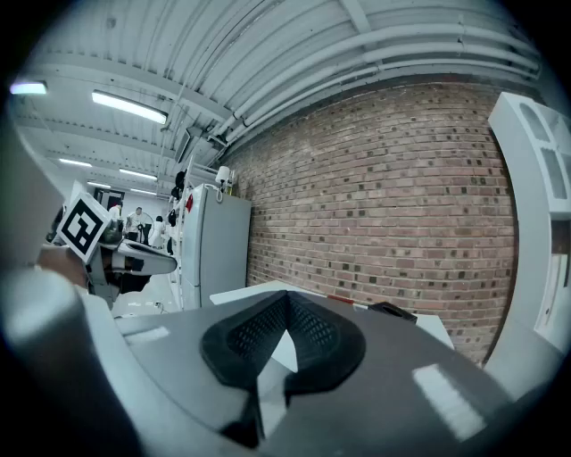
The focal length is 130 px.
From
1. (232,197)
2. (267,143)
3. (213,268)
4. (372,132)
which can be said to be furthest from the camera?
(267,143)

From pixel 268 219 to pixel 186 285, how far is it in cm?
106.2

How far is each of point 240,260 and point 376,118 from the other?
170.9cm

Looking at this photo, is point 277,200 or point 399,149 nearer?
point 399,149

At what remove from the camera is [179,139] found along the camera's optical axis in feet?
6.701

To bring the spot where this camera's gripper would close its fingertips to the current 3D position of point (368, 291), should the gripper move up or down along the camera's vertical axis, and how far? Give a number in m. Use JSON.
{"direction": "down", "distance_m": 0.349}

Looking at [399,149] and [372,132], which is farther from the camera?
[372,132]

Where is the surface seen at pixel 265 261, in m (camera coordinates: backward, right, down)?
(-1.282, -0.217, 0.352)

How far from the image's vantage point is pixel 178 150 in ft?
6.621

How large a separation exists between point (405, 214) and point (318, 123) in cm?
103.6

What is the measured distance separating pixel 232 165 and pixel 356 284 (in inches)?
88.76

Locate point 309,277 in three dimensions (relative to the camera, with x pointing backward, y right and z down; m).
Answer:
(-0.976, 0.164, 0.387)

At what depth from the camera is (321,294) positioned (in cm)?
89.7

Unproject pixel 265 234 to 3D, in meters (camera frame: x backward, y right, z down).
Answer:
(-1.320, -0.220, 0.081)

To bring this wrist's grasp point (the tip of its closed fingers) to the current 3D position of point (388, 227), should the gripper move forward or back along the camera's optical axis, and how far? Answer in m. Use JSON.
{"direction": "forward", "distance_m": 0.573}

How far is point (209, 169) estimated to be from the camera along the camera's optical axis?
4.919ft

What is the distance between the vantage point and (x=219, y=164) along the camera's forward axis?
2364 mm

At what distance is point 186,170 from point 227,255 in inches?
45.60

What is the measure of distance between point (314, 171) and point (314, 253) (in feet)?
2.107

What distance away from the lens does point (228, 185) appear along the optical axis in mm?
1225

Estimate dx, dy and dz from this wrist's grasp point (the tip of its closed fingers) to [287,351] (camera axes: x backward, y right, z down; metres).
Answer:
(-0.262, 0.008, 0.384)

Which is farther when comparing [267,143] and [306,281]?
[267,143]

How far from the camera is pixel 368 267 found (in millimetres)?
730

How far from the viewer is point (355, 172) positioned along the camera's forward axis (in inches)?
32.44

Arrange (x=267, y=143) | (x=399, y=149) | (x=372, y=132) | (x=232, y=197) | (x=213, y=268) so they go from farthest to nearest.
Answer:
(x=267, y=143) → (x=232, y=197) → (x=213, y=268) → (x=372, y=132) → (x=399, y=149)

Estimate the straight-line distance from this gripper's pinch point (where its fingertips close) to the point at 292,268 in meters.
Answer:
1.018

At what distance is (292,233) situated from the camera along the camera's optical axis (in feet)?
3.653
